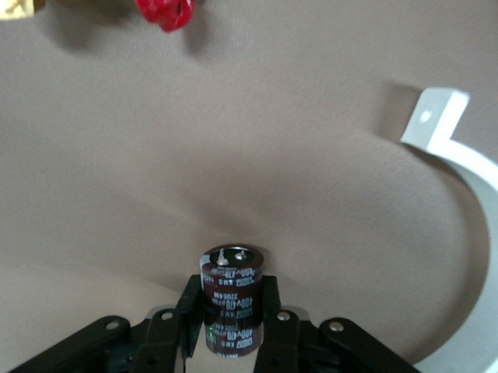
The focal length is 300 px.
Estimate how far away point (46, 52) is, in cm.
13.5
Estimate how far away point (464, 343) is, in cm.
16.8
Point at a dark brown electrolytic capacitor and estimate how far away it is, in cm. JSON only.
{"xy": [230, 307], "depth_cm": 13.6}
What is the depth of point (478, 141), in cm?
14.5
